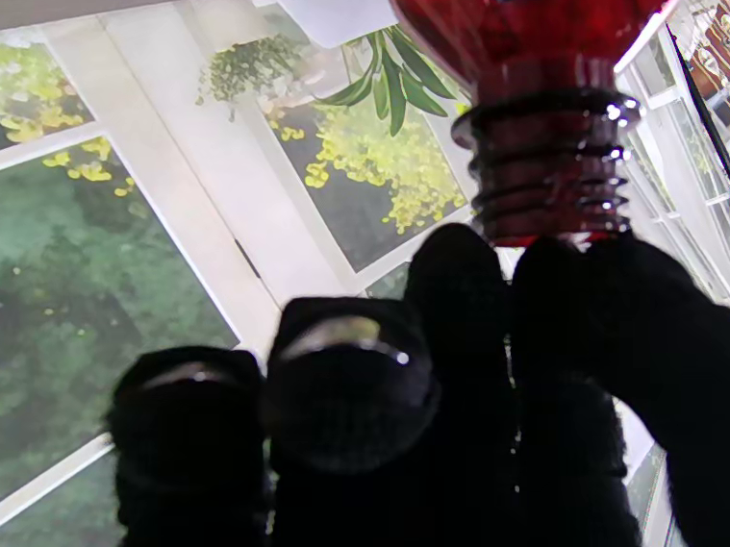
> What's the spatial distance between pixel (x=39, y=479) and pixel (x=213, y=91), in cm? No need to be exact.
34 cm
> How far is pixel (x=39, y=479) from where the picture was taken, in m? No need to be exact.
0.38 m
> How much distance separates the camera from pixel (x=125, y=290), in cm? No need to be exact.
43 cm
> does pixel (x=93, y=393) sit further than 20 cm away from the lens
yep
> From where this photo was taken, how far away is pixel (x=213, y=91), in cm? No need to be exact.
49 cm
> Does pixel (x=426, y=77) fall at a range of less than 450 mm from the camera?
nope
